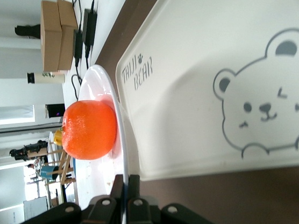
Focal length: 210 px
The Euclidean distance from the surface at x=87, y=38 to the orange at x=89, y=129 measures 54.6 cm.
In the comparison between the orange at x=89, y=129 and the surface at x=87, y=38, the closer to the camera is the orange at x=89, y=129.
Of the two, the surface at x=168, y=30 and the tray at x=199, y=90, the one nearest the camera is the tray at x=199, y=90.
When the surface at x=44, y=127 and the plate at x=97, y=84 are compared by distance to the camera, the closer is the plate at x=97, y=84.
From the camera's viewpoint, the closer of the surface at x=99, y=79 and the surface at x=2, y=38 is the surface at x=99, y=79.
Measured point to point, the surface at x=166, y=191 and the surface at x=2, y=38 are 266.9 cm apart.
